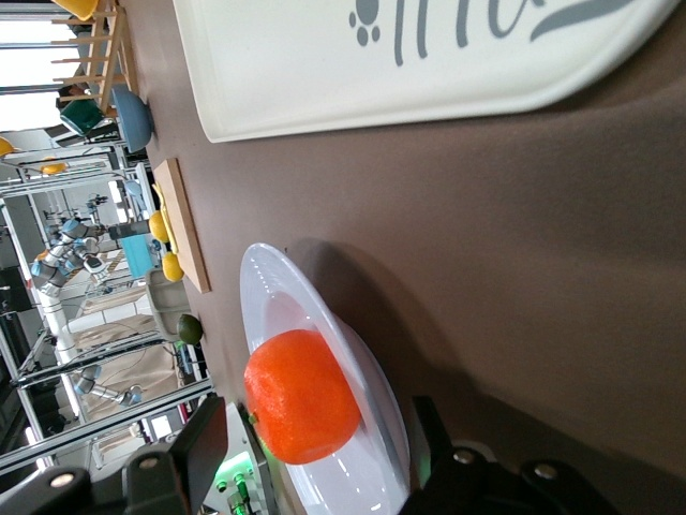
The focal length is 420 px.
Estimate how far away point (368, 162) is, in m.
0.17
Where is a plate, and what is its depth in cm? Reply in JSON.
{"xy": [272, 290], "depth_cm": 25.8}
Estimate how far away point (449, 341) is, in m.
0.16
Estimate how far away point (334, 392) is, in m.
0.20
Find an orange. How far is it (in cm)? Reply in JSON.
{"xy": [300, 396], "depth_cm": 20.1}
